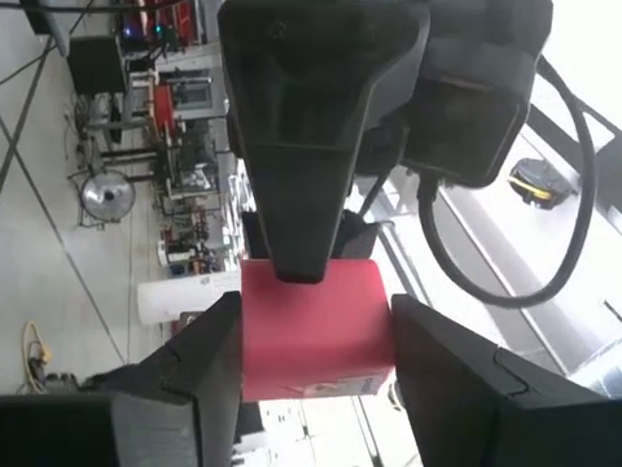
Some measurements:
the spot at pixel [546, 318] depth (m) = 2.787
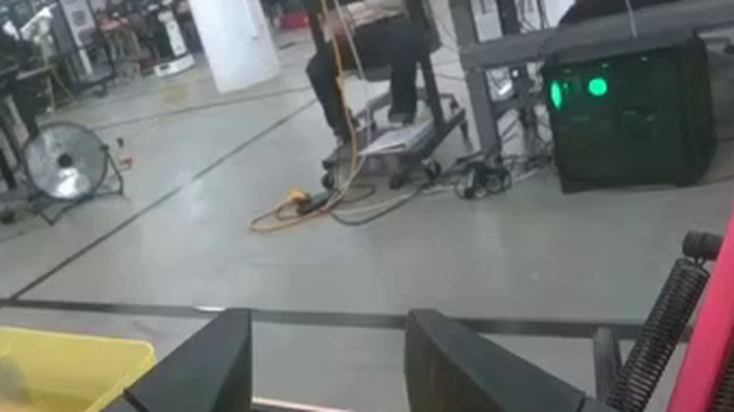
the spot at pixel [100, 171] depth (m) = 4.279
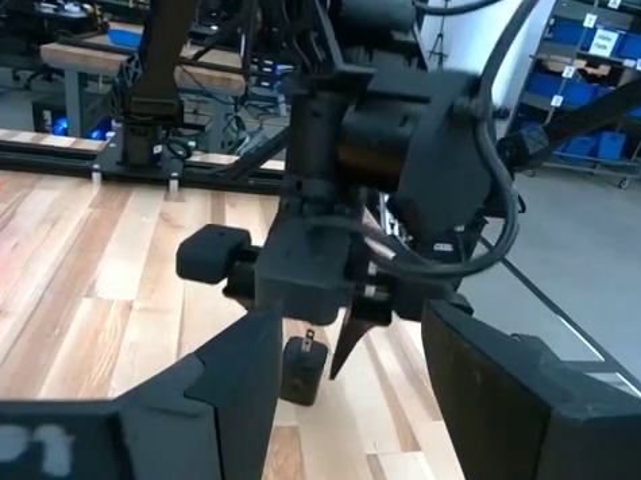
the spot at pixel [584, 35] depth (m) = 4.143
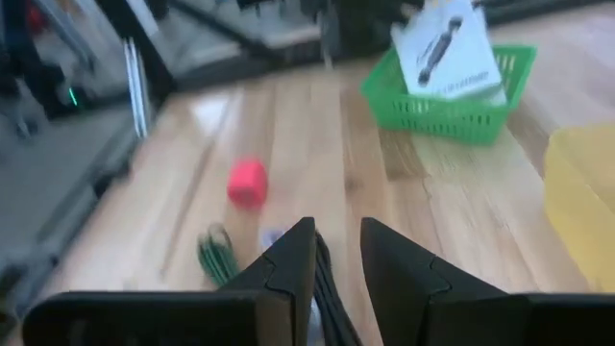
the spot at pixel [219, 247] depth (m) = 0.294
